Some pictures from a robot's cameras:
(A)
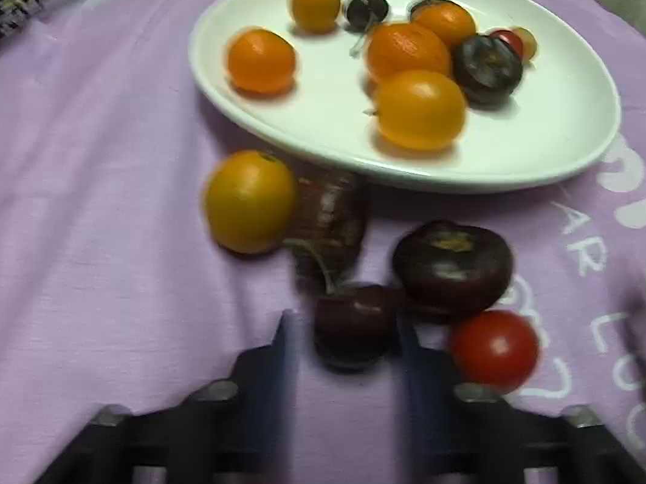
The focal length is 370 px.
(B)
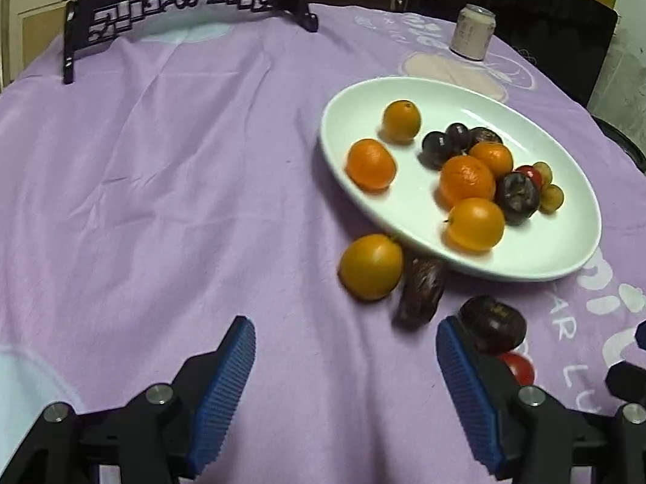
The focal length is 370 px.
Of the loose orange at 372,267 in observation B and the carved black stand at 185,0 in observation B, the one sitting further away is the carved black stand.
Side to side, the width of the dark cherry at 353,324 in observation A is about 2.6cm.
